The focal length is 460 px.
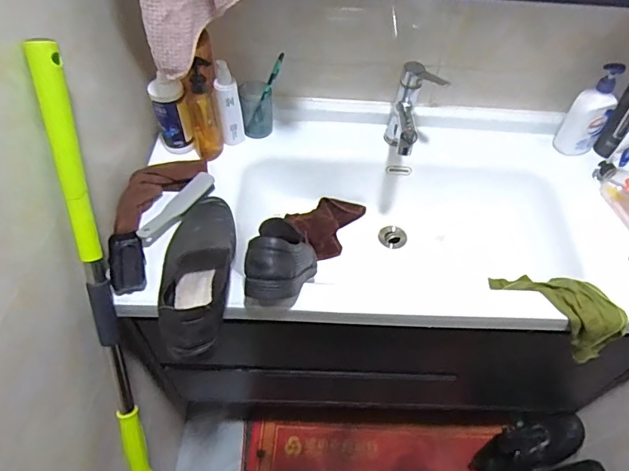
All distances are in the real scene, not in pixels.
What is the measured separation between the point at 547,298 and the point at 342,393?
27.64 inches

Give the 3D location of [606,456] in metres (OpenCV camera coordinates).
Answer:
(0.680, 0.514, 1.035)

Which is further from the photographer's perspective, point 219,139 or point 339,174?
point 339,174

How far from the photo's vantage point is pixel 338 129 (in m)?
1.04

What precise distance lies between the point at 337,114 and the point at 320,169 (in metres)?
0.13

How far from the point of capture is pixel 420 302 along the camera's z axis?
96.2 centimetres

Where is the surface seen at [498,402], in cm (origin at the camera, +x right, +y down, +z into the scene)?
(47.7, 43.0, 116.4)

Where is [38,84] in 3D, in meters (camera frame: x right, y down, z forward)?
(-0.344, -0.190, 0.596)

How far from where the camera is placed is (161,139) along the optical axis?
95.3cm

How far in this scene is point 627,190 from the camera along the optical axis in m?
0.89

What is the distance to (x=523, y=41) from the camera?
989 millimetres

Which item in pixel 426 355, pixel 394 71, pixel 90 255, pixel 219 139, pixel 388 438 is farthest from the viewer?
pixel 388 438

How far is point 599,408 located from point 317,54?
1060mm

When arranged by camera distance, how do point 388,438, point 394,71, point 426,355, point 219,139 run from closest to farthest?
point 219,139
point 394,71
point 426,355
point 388,438

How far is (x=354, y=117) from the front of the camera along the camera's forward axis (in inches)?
40.80

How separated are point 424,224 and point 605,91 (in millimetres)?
449

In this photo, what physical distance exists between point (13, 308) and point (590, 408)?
1.23m

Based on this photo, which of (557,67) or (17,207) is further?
(557,67)

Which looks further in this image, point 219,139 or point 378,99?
point 378,99

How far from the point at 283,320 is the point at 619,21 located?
35.95 inches

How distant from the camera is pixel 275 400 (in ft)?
4.25

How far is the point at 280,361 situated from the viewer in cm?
105.5

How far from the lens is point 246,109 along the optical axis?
3.106 feet
